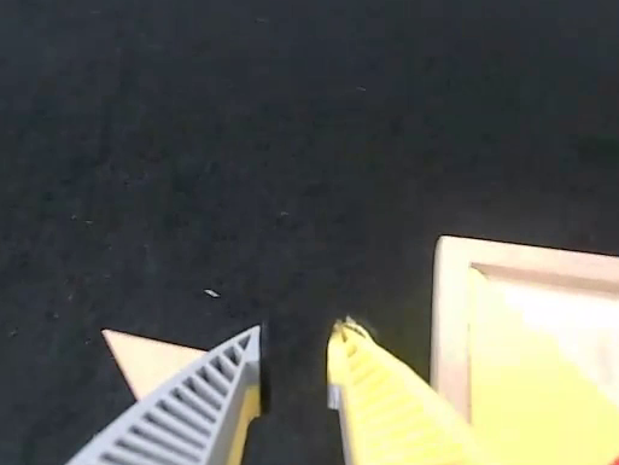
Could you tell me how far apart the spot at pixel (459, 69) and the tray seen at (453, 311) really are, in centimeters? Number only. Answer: 11.1
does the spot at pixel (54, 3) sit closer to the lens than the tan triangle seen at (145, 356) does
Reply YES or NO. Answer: NO
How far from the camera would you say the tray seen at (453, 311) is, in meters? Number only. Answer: 0.178
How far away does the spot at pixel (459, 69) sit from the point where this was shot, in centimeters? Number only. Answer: 23.5
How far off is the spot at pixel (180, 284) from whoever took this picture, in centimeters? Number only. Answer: 18.8
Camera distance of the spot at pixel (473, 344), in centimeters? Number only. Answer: 17.3
